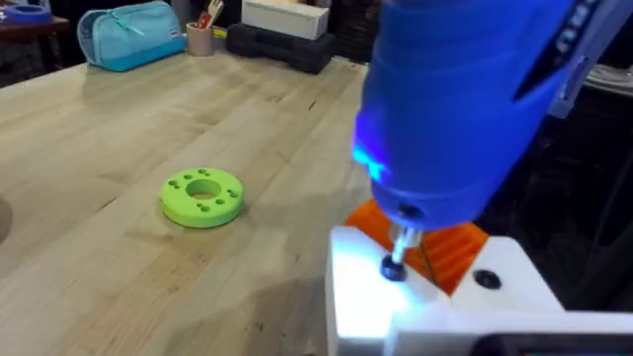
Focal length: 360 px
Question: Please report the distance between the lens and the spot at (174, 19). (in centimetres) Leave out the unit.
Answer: 79.7

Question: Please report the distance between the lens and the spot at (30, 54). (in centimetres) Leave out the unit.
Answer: 202.4

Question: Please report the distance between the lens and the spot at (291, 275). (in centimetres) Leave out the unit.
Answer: 35.4

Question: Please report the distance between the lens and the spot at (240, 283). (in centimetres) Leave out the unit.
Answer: 33.7

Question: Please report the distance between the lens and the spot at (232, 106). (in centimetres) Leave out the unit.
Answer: 64.0

